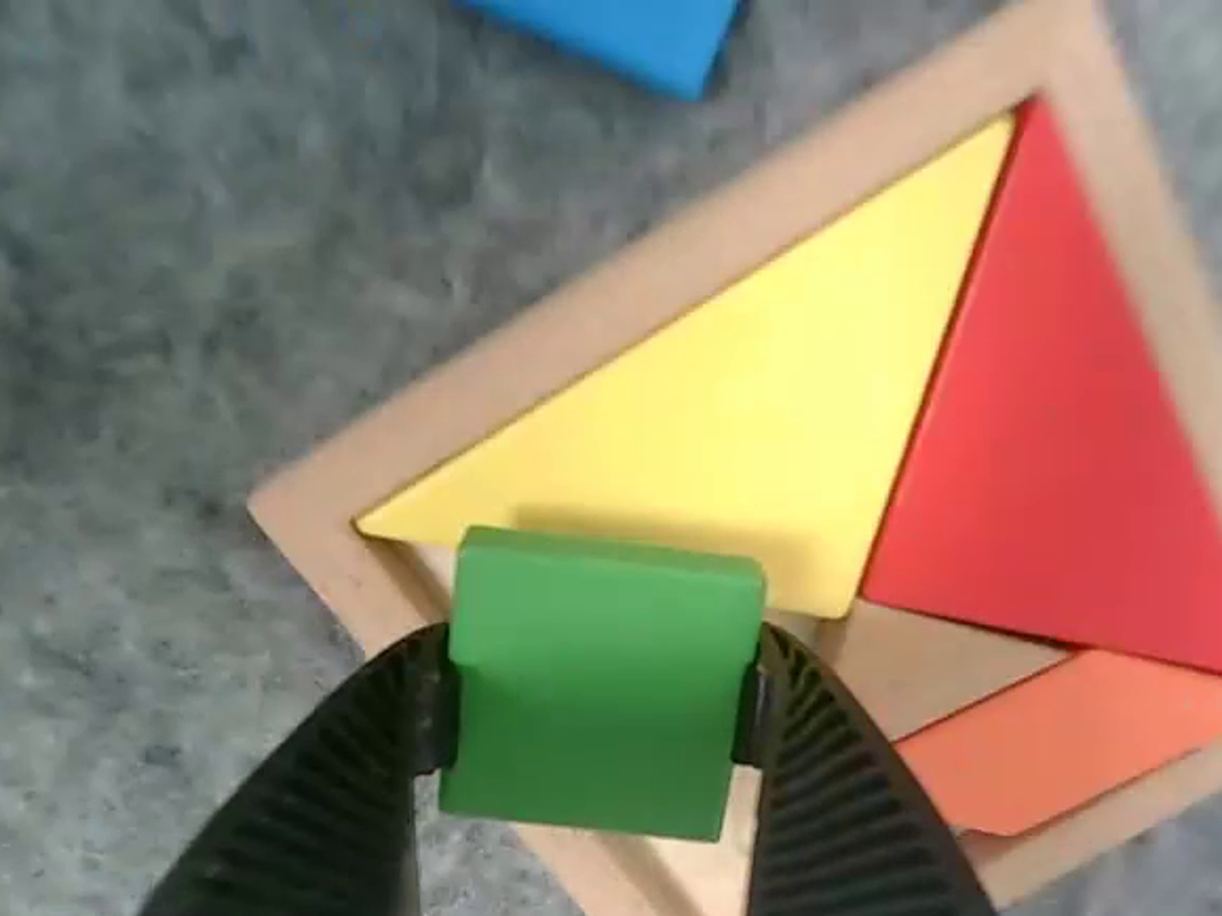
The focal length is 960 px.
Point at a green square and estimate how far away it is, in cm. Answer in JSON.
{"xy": [602, 655], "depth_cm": 11.5}
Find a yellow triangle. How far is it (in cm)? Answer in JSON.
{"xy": [748, 431], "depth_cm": 13.1}
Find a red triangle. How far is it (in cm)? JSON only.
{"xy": [1052, 516], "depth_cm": 14.0}
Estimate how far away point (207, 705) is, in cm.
14.3
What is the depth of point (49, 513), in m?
0.130
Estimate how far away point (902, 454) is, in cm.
13.5
